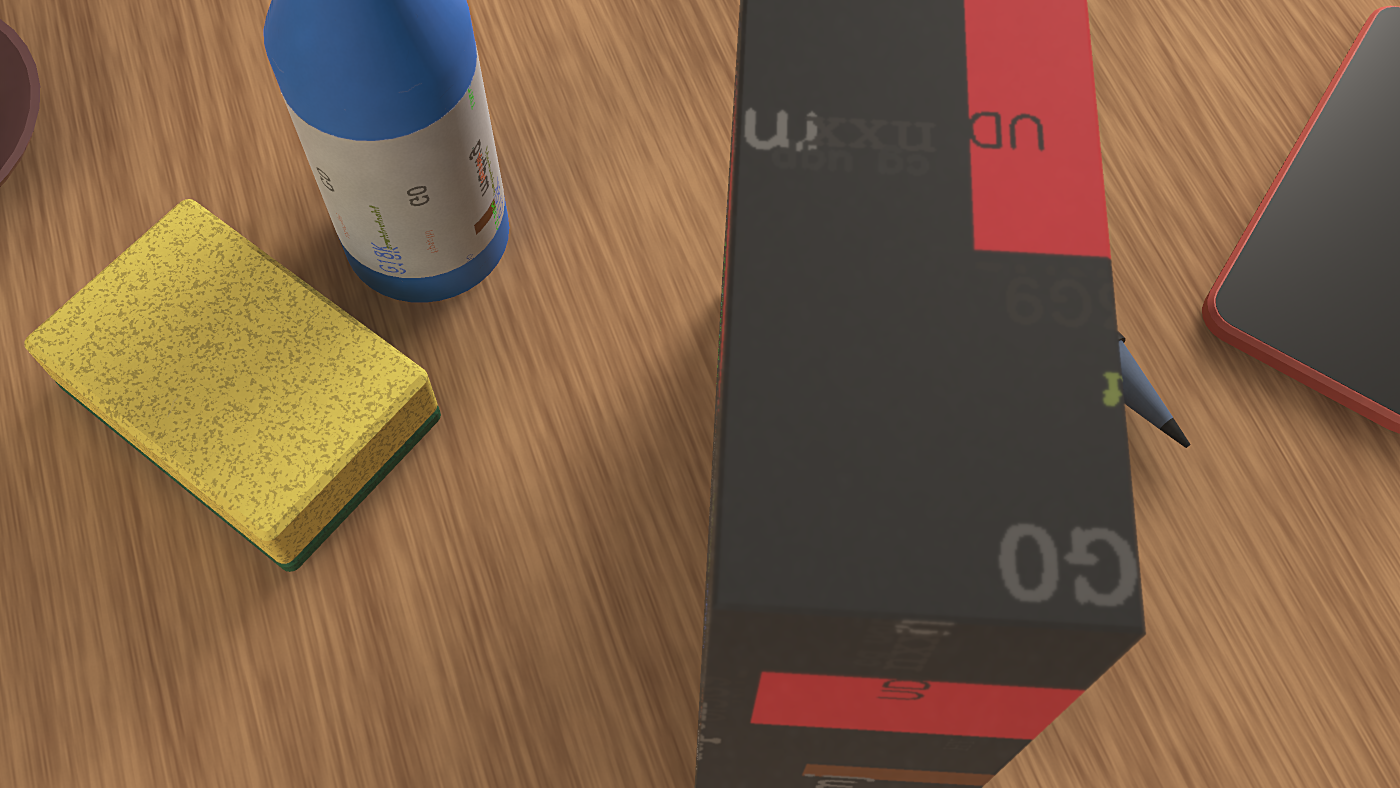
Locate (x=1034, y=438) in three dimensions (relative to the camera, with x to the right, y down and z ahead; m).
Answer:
(0.050, 0.007, 0.205)

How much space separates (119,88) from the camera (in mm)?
471

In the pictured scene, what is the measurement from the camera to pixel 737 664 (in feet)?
0.716

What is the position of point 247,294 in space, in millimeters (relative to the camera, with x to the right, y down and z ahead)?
(-132, -29, 403)

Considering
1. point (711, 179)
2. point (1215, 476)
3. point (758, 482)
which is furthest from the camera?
point (711, 179)

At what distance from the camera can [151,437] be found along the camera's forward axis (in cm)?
38.3

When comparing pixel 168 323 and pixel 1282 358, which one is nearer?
pixel 168 323

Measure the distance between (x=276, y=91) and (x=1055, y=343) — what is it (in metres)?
0.340

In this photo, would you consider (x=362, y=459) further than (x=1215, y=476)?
No

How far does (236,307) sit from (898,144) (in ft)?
0.791

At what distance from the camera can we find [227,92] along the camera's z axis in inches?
18.54

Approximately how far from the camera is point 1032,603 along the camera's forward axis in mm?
194

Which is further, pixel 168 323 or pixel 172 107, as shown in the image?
pixel 172 107

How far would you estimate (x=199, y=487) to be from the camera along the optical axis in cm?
37.8

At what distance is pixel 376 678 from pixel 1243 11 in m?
0.375

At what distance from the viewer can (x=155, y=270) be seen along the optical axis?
40.6 cm

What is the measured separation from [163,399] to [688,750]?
17.6 centimetres

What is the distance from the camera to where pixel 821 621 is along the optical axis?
196 mm

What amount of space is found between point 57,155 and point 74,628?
166mm

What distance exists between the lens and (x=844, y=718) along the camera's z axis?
9.70 inches

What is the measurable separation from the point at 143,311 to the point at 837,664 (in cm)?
26.8

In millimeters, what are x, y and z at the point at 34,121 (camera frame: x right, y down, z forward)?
(-211, -86, 438)

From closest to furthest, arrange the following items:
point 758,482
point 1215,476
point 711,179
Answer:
point 758,482, point 1215,476, point 711,179
